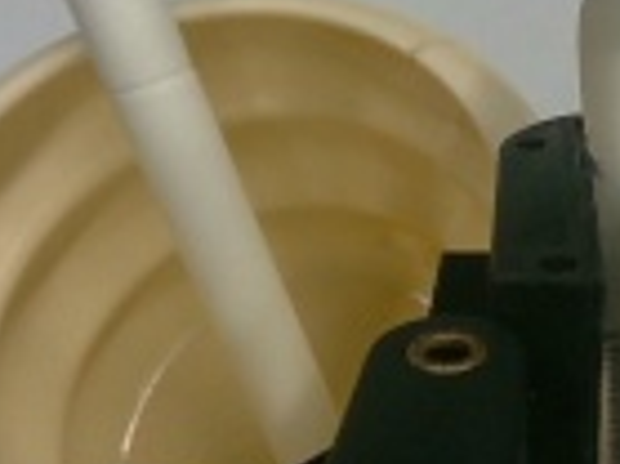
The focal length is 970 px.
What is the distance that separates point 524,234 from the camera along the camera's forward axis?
0.271 ft

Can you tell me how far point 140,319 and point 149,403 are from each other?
22 millimetres

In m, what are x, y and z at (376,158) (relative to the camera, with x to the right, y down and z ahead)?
(0.013, -0.014, 0.189)

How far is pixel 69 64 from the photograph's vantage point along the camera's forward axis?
0.156m

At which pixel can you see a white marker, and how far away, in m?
[185,185], 0.151 m

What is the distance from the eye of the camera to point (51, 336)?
7.61 inches

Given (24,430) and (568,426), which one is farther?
(24,430)

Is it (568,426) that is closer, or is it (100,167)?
(568,426)

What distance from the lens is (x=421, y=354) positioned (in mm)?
74

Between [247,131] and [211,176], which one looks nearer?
[211,176]

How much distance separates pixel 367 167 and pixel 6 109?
0.218ft

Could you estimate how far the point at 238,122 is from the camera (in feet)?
0.603

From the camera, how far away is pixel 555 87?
0.844ft

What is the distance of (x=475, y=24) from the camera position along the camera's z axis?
0.272 metres

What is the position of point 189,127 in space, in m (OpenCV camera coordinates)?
(-0.017, -0.015, 0.149)

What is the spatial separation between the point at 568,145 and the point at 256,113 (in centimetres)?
9.5

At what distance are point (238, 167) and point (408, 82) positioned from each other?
0.049 metres

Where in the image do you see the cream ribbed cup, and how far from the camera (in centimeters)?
[20,278], 17.6 centimeters

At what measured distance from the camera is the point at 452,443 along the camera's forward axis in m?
0.064
